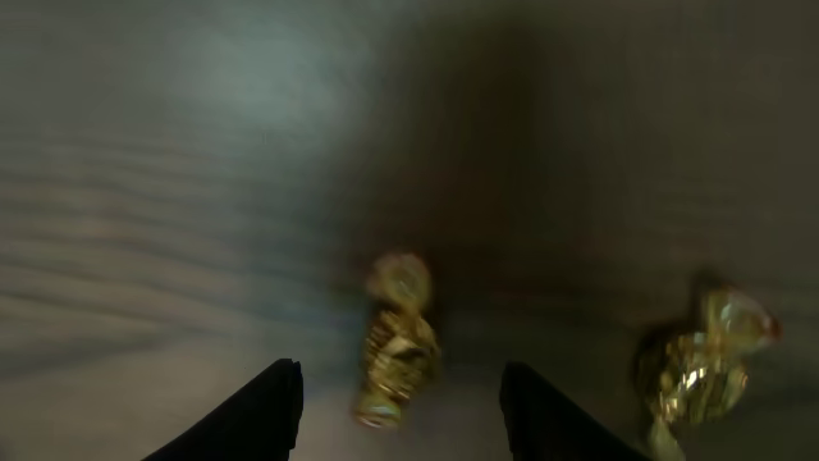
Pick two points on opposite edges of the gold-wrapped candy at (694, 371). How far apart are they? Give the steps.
Actual size ≈ 4.1 cm
Opposite edges: (654, 415), (757, 305)
Size in the image = sqrt((757 - 654)^2 + (415 - 305)^2) = 151 px
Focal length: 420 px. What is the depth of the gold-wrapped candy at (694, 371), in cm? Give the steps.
Distance = focal length * actual size / size in the image = 420 * 4.1 / 151 = 11.4 cm
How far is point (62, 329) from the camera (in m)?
0.125
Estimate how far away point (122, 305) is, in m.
0.122
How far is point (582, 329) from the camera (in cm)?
12.1
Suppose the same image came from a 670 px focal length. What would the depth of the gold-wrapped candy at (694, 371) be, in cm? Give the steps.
Distance = focal length * actual size / size in the image = 670 * 4.1 / 151 = 18.2 cm
